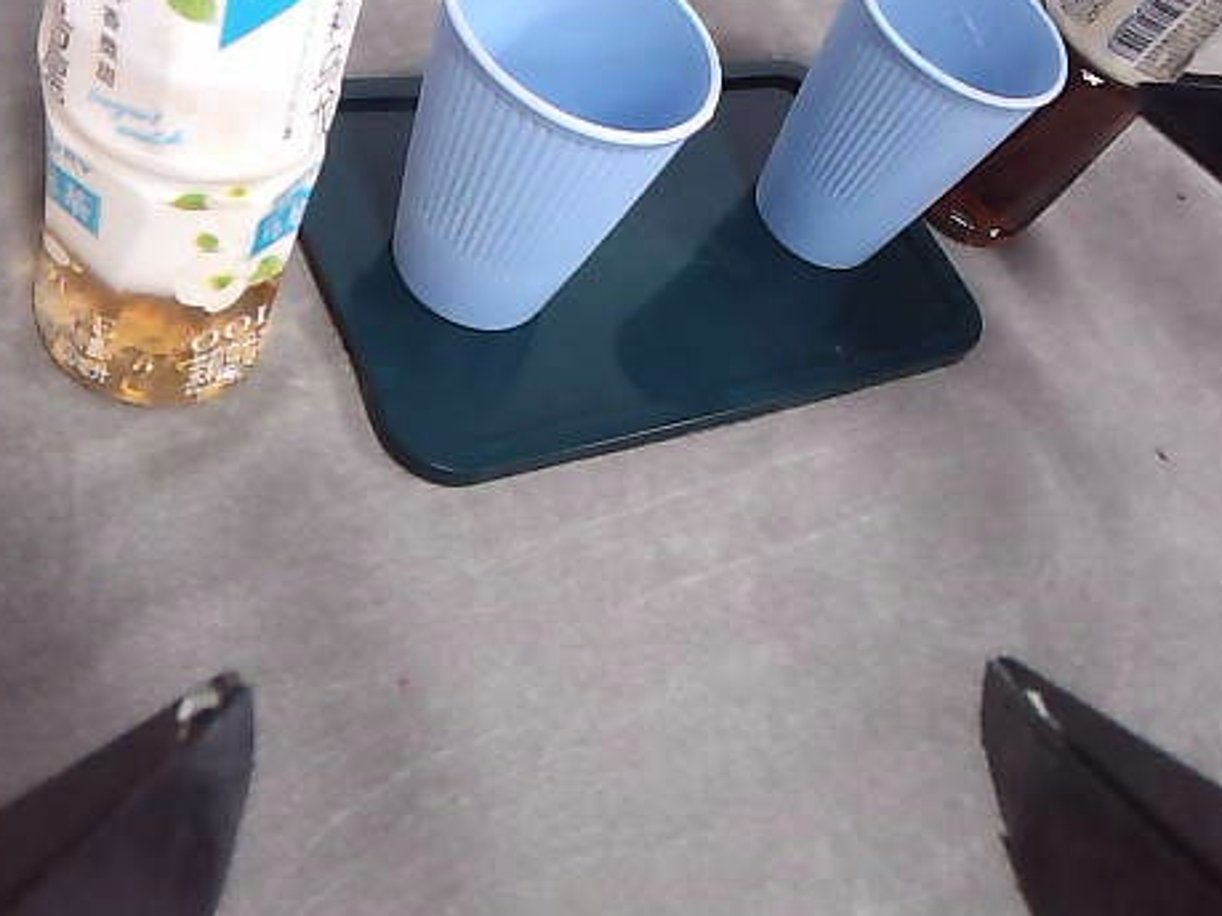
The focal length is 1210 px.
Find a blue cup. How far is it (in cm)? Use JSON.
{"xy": [906, 137], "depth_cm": 42.0}
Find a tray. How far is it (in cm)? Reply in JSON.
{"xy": [693, 323], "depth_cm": 44.2}
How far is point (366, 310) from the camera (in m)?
0.386
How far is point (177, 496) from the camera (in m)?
0.336
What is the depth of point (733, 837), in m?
0.348
